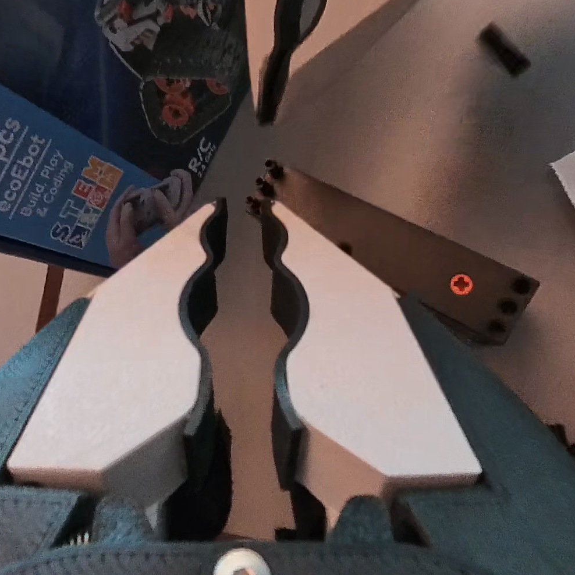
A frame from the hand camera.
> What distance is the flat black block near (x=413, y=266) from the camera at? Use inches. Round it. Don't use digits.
seven inches
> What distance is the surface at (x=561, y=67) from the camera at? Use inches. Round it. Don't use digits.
nine inches
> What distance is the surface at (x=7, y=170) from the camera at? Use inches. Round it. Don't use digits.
seven inches
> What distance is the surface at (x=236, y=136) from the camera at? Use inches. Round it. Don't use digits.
twelve inches
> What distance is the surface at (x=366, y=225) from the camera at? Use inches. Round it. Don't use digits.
seven inches
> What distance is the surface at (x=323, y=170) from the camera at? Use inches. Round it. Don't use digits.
ten inches
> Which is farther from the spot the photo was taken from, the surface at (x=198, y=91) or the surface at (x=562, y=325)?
the surface at (x=198, y=91)
